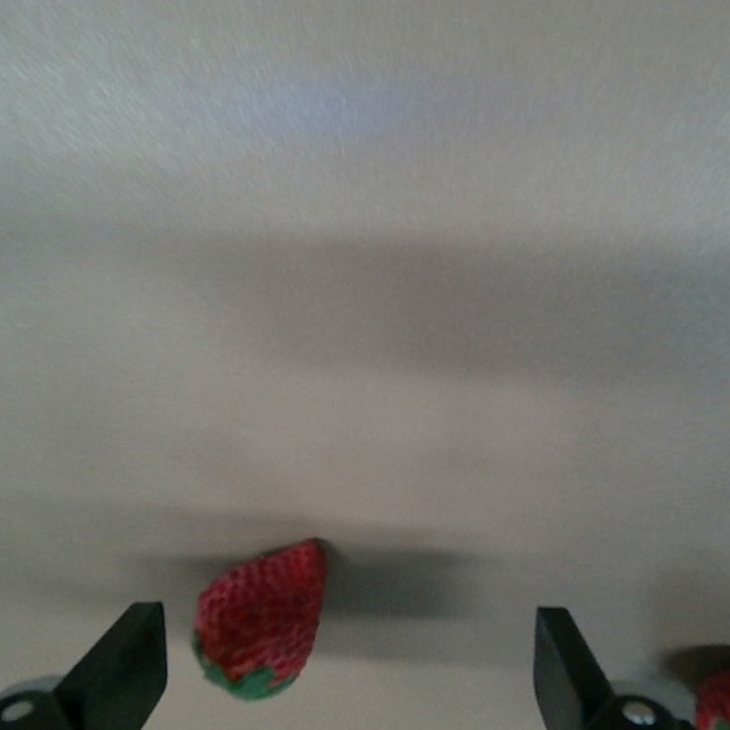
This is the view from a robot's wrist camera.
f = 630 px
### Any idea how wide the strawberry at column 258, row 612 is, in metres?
0.028 m.

